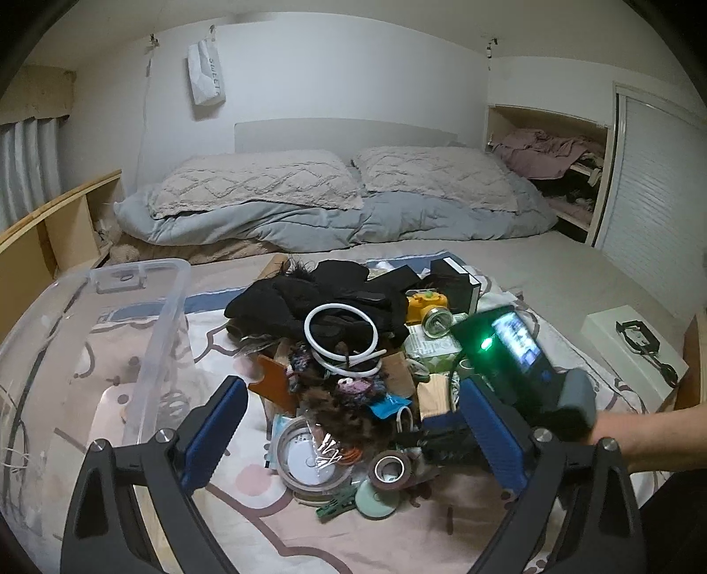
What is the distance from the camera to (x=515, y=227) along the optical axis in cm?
92.9

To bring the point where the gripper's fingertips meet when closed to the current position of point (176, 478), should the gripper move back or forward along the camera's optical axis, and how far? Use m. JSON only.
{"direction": "back", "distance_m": 0.080}

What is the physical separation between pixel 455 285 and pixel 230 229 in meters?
0.607

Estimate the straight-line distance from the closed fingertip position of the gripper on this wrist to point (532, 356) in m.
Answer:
0.125

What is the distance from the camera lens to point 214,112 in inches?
32.35

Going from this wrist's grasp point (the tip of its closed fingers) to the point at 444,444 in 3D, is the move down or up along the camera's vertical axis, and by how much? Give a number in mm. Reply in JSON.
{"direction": "down", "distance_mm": 68}

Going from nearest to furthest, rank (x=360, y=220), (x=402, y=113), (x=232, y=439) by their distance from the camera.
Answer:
(x=232, y=439) < (x=360, y=220) < (x=402, y=113)

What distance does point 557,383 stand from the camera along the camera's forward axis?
0.470 ft

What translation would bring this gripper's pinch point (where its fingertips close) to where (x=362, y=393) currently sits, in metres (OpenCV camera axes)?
(0.011, 0.055, 0.131)

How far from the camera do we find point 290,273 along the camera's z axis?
18.17 inches

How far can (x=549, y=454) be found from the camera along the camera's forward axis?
0.178 ft

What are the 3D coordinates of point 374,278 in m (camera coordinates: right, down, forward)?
(0.040, -0.041, 0.454)

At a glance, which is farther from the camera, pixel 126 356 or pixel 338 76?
pixel 338 76

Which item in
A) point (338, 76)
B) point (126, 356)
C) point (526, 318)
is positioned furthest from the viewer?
point (338, 76)

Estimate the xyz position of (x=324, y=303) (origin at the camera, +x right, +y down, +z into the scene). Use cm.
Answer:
(-3.2, 0.1, 33.2)

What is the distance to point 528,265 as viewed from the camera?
0.752m

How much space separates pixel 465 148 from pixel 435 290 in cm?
105.0

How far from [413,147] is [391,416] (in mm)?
1125

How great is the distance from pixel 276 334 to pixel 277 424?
0.357ft

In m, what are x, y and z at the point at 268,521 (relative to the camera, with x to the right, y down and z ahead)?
(-0.089, 0.237, 0.214)

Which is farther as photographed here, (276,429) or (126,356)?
(126,356)

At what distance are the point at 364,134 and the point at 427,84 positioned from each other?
477 millimetres

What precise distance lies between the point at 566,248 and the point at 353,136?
1.079 meters

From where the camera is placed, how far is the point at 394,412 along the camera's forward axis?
26.3 cm

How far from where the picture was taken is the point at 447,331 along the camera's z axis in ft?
1.329

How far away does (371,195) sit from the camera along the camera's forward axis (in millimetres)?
846

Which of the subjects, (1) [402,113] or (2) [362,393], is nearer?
(2) [362,393]
